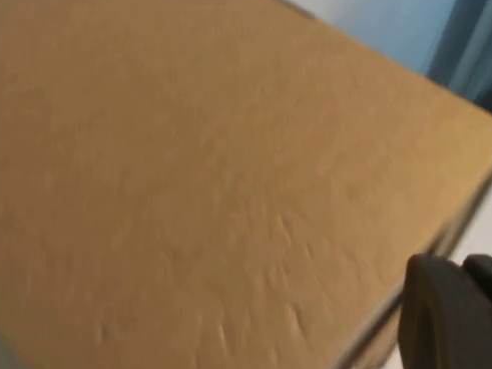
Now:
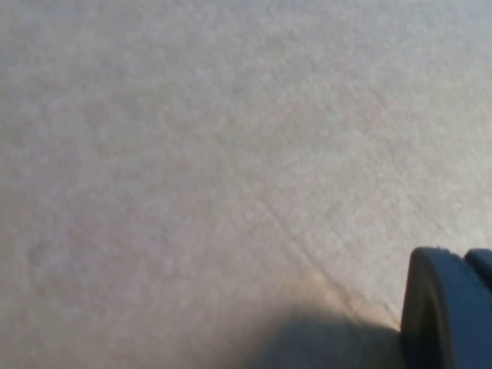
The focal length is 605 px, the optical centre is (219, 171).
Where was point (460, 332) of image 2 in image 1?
on the gripper
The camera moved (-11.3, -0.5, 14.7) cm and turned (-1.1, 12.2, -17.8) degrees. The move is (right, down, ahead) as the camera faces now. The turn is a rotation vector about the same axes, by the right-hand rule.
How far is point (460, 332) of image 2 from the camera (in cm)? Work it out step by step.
Same point in image 1: it moves with the camera, so can't triangulate
Estimated depth ≈ 8.4 cm
